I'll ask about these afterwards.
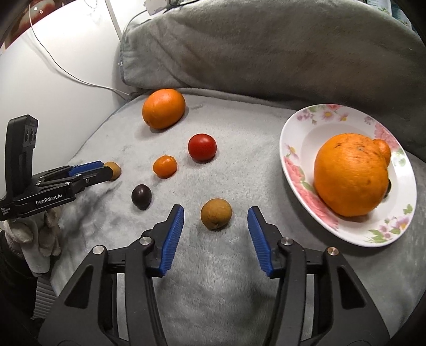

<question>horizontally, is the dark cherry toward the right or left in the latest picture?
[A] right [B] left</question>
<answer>B</answer>
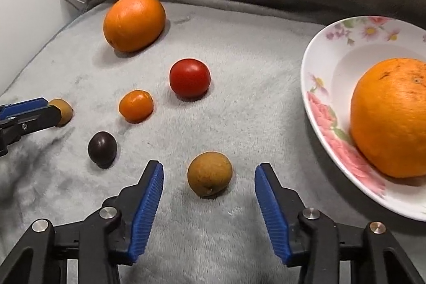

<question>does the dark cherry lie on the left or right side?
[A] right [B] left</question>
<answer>B</answer>
